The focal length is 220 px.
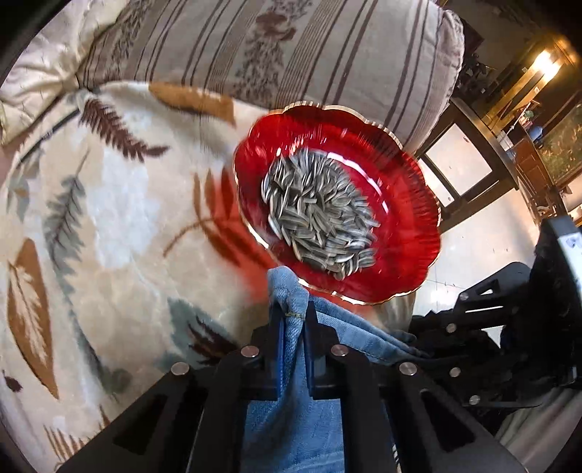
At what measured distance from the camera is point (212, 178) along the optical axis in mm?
193

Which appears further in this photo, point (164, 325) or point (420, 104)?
point (420, 104)

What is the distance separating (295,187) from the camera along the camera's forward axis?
0.20 m

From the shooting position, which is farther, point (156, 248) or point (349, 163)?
point (349, 163)

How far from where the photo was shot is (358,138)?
0.745ft

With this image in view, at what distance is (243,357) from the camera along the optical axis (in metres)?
0.08

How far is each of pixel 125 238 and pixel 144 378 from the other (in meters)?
0.12

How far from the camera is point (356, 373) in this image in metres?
0.07

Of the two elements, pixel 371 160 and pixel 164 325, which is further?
pixel 371 160

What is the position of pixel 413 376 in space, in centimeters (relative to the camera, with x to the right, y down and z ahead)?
(4.3, 4.4, 6.0)

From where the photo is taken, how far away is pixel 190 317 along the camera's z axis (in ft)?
0.50

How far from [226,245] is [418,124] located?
27.3 centimetres

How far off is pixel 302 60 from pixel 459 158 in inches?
76.34

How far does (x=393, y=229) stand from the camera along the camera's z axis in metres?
0.22

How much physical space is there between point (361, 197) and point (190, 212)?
0.554 ft

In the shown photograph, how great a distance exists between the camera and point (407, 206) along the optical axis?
0.734ft

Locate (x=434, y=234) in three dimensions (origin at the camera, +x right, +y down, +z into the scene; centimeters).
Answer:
(14.6, -1.6, 19.2)

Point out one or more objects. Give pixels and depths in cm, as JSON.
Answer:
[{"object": "leaf-print blanket", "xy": [109, 203], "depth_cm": 16.1}]
